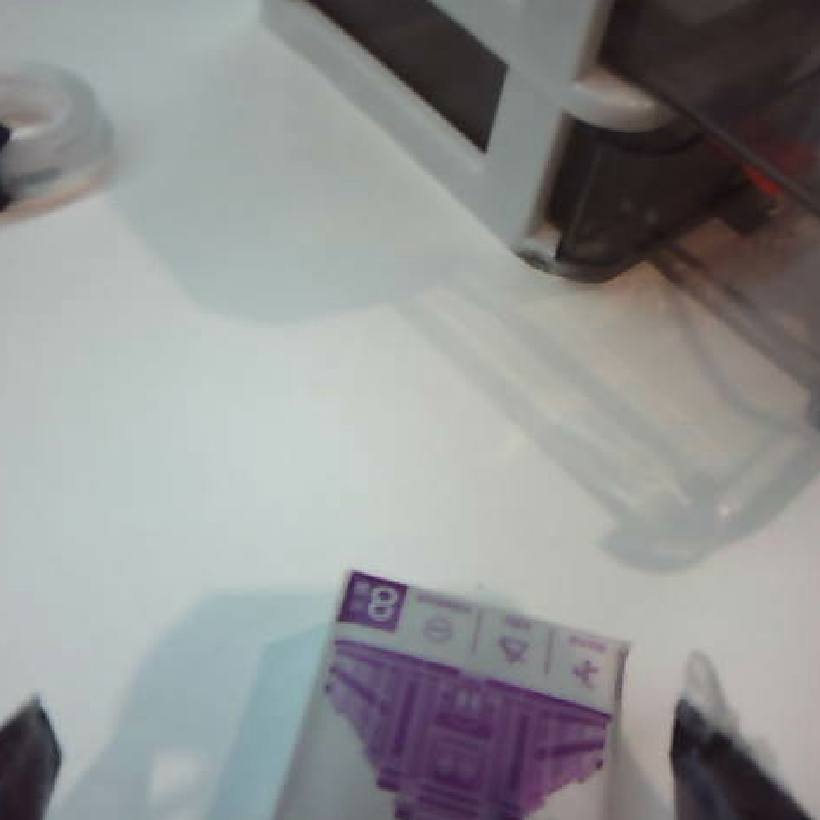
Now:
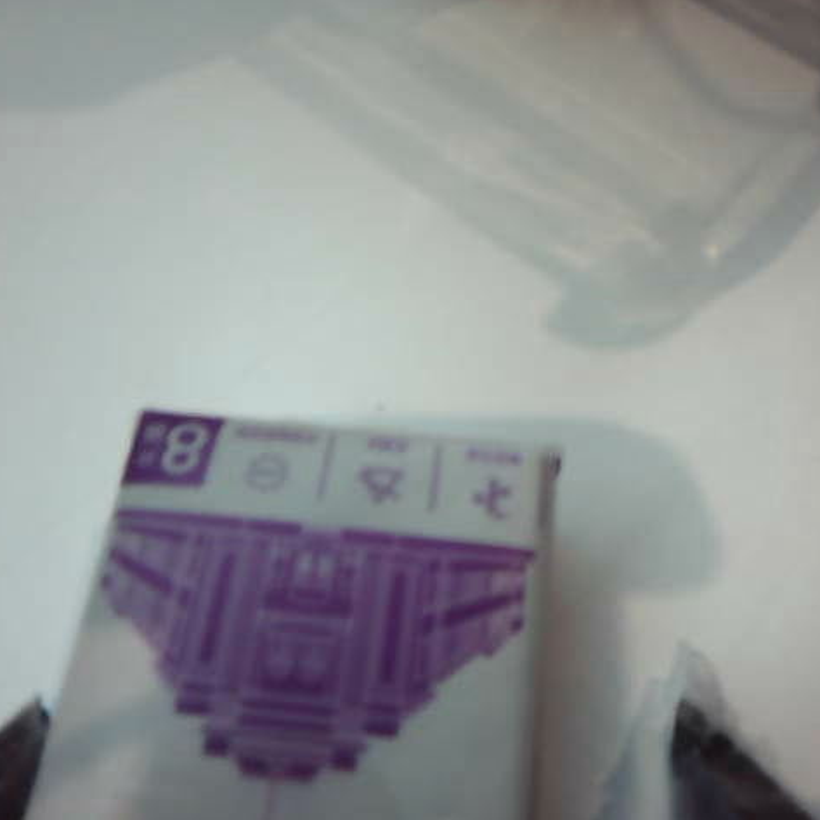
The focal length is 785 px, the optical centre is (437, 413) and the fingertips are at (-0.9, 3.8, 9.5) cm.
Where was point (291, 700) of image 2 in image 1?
[452, 791]
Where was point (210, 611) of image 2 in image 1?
[400, 720]
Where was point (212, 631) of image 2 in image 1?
[401, 735]
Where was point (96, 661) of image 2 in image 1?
[319, 743]
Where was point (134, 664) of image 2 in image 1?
[348, 750]
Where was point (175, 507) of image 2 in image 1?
[377, 643]
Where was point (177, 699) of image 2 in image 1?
[378, 778]
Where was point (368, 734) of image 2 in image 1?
out of view
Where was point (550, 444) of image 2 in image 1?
[623, 641]
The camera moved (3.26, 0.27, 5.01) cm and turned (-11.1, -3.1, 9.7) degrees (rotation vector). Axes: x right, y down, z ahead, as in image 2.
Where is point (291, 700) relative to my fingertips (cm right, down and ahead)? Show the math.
Match in image 1: (452, 791)
Lens distortion: small
With the camera's turn undone = (452, 791) rotated by (11.1, 3.1, -9.7) degrees = (539, 609)
Shift in x = 539 − 291 = 248 px
Pixels from centre = 539 − 437 = 102 px
Depth = (focal length × move right − pixels from centre × move ahead) ÷ shift = (785 × 3.26 − 102 × 5.01) ÷ 248 = (2559.1 − 511.02) ÷ 248 = 2048.08 ÷ 248 = 8.3 cm
Right of the camera = (x − centre x) × depth ÷ focal length = (291 − 437) × 8.3 ÷ 785 = -1.5 cm
Down from the camera = (y − centre y) × depth ÷ focal length = (700 − 413) × 8.3 ÷ 785 = 3.0 cm
From the fingertips = (right, down, depth) − fingertips = (-1.5, 3.0, 8.3) − (-0.9, 3.8, 9.5) = (-0.6, -0.8, -1.2) cm
Is that point where the fingertips would close? maybe
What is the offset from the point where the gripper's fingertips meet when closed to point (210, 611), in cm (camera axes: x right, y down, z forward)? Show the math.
Match in image 1: (400, 720)
Lens distortion: small
With the camera's turn undone = (400, 720) rotated by (11.1, 3.1, -9.7) degrees = (480, 554)
Shift in x = 480 − 210 = 270 px
Pixels from centre = 480 − 437 = 43 px
Depth = (focal length × move right − pixels from centre × move ahead) ÷ shift = (785 × 3.26 − 43 × 5.01) ÷ 270 = (2559.1 − 215.43) ÷ 270 = 2343.67 ÷ 270 = 8.7 cm
Right of the camera = (x − centre x) × depth ÷ focal length = (210 − 437) × 8.7 ÷ 785 = -2.5 cm
Down from the camera = (y − centre y) × depth ÷ focal length = (611 − 413) × 8.7 ÷ 785 = 2.2 cm
From the fingertips = (right, down, depth) − fingertips = (-2.5, 2.2, 8.7) − (-0.9, 3.8, 9.5) = (-1.6, -1.6, -0.8) cm
Is that point where the fingertips would close? maybe
